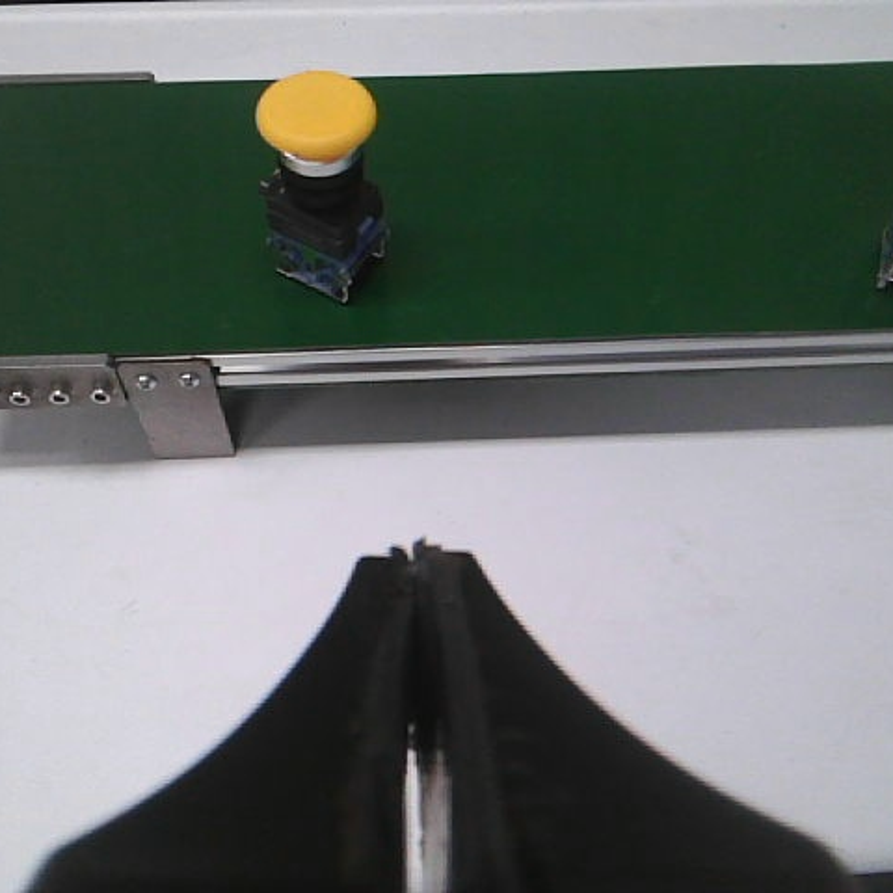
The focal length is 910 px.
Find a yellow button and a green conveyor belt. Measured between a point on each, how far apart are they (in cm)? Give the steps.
Yellow button: pixel (315, 116), depth ≈ 28.9 cm
Green conveyor belt: pixel (707, 203), depth ≈ 37.2 cm
Offset across the image ≈ 15.1 cm
Depth offset = 37.2 − 28.9 = 8.3 cm
Straight-line distance = √(offset across the image² + depth offset²) = √(15.1² + 8.3²) = 17.2 cm
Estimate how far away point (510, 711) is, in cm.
7.8
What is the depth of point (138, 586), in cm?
35.5
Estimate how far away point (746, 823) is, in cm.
6.1
